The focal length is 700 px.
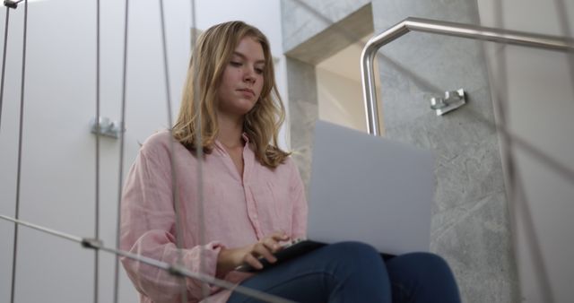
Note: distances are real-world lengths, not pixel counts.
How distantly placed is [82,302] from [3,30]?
1.08 metres

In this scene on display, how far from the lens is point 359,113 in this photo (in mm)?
4148

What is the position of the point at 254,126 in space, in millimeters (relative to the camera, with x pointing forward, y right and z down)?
(1322, -62, -47)

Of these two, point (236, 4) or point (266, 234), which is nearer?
point (266, 234)

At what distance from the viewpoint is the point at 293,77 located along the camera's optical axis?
3531 millimetres

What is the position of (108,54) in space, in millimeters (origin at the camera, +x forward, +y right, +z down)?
(2932, -750, -410)

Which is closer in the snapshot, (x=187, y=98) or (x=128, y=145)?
(x=187, y=98)

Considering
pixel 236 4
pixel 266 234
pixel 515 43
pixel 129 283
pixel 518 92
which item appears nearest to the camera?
pixel 266 234

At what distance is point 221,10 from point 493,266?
1.90 metres

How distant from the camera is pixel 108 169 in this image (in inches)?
109

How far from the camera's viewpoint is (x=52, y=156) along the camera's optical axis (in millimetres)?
2635

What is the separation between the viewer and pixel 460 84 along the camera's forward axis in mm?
2391

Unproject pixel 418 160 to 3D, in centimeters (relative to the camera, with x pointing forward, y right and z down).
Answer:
(102, 19, 1)

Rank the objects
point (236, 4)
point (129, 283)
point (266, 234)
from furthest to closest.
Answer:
1. point (236, 4)
2. point (129, 283)
3. point (266, 234)

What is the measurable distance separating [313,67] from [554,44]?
2.38m

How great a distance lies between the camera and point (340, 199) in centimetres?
91

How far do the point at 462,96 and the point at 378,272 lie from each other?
1612 millimetres

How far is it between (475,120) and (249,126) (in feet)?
3.90

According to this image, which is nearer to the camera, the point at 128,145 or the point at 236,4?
the point at 128,145

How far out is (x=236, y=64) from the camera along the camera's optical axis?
1271mm

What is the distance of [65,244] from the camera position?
99.3 inches

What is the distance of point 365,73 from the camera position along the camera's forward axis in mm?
1728

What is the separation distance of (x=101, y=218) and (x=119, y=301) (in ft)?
1.07
